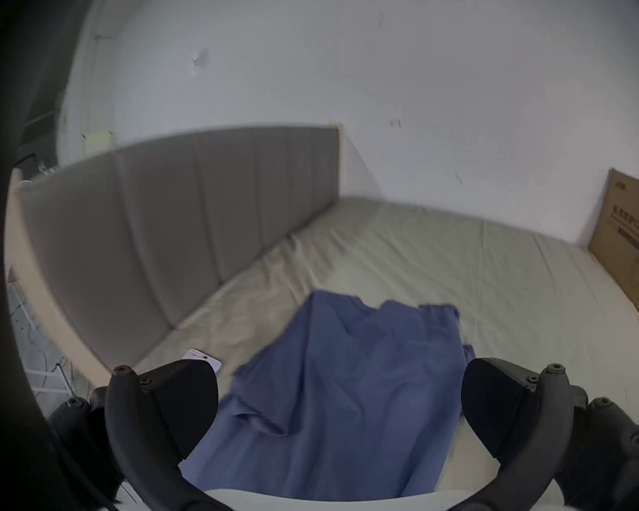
which one closer to camera, the point at (469, 179) or the point at (162, 179)? The point at (162, 179)
Estimate the distance from the camera to the point at (301, 166). 720 millimetres
The point at (147, 307) is how far from the camera? 329 millimetres
Camera-to-point at (349, 237) range? 669 millimetres
